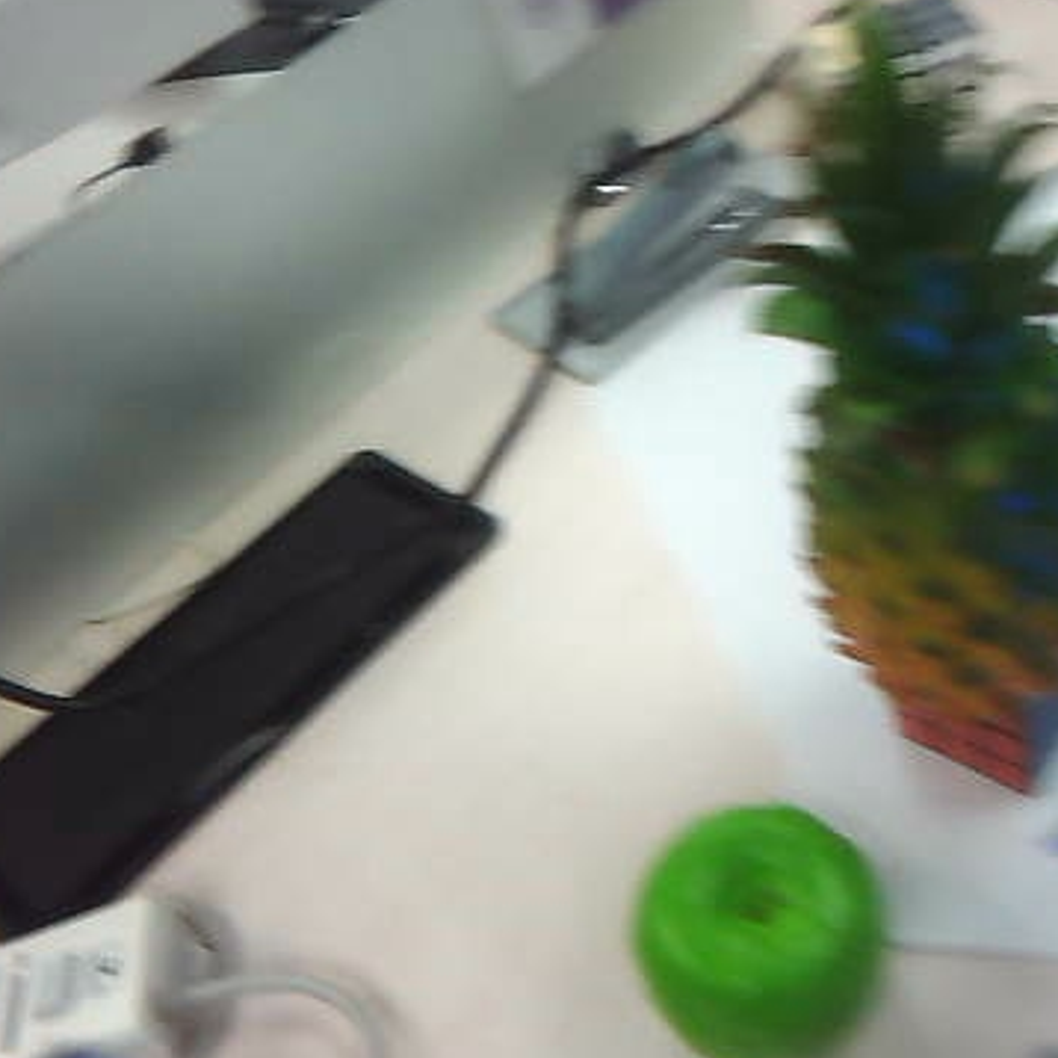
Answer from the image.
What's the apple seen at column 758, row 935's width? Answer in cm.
About 7.7 cm
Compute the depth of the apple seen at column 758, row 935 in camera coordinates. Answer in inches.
About 15.6 in
